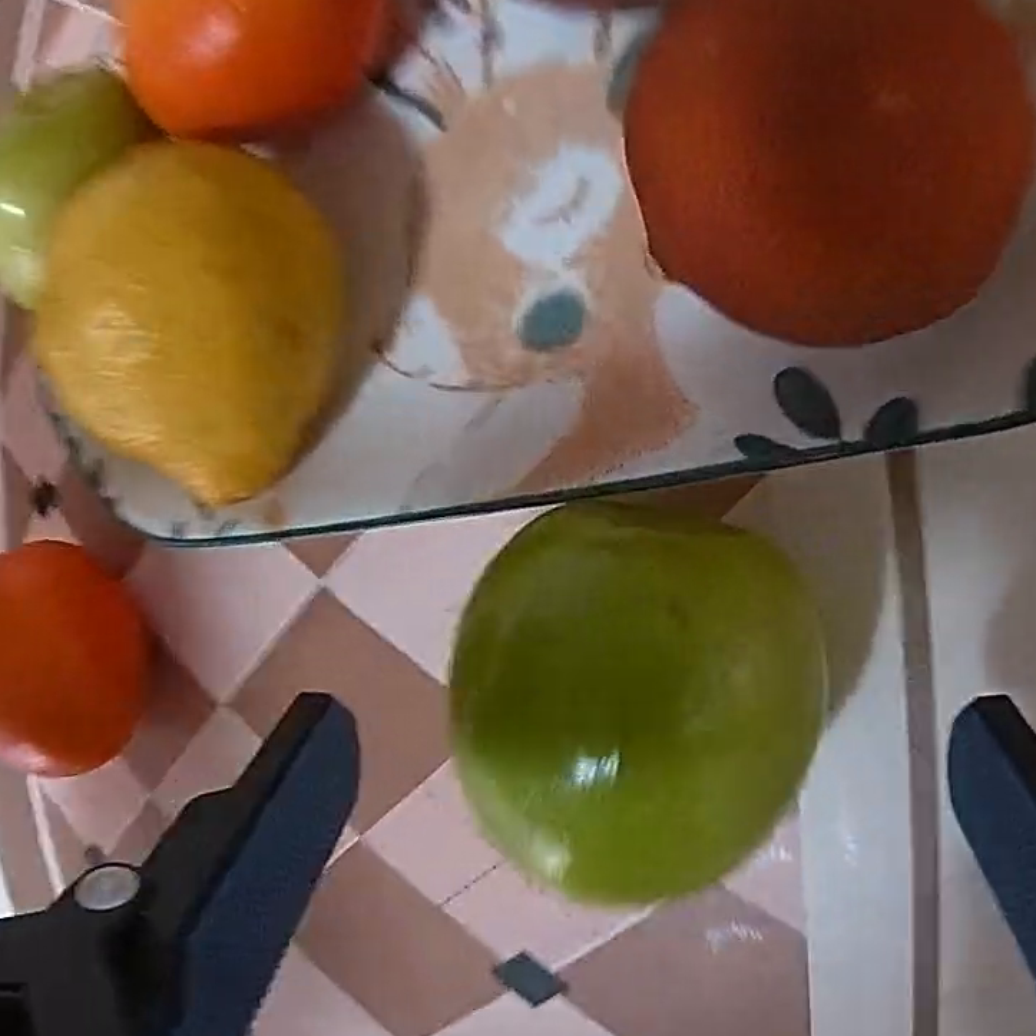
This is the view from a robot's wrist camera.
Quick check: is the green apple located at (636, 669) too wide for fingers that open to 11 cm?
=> No.
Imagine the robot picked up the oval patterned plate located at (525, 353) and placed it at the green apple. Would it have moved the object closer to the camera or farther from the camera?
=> Closer.
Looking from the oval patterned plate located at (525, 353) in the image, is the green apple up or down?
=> Down.
